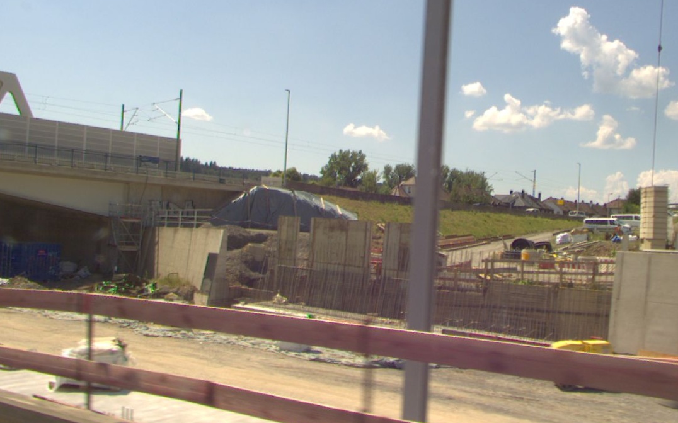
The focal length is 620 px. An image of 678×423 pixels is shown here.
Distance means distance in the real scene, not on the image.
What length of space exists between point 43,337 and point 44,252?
79.2 ft

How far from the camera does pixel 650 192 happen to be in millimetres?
37128

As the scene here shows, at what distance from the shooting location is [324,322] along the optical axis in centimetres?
3133

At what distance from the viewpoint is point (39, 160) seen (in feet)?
151

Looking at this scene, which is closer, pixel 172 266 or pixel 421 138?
pixel 421 138

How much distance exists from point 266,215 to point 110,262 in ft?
41.5

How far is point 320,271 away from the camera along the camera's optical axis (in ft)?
119

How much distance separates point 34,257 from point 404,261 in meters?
26.0

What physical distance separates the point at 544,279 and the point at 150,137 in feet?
137

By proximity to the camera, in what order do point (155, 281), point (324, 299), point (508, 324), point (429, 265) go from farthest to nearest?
point (155, 281) > point (324, 299) > point (508, 324) > point (429, 265)

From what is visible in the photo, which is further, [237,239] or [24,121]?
[24,121]

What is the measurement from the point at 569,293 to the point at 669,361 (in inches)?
263

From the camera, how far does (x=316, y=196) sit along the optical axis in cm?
5712

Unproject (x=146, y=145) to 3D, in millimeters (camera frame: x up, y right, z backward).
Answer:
(6143, -18691, -62032)

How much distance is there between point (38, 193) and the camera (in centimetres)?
4489

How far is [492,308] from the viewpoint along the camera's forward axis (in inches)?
1232

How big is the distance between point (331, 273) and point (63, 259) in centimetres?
2825

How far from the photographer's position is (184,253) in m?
42.1

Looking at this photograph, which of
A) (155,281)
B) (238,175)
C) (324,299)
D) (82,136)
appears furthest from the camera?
(82,136)

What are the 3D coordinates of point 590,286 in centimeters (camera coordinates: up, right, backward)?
(-347, 1214, -2907)

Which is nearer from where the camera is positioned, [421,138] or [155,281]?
[421,138]

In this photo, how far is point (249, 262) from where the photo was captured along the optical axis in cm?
4295

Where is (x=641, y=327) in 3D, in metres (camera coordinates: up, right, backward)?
(-4.50, 12.19, -24.02)
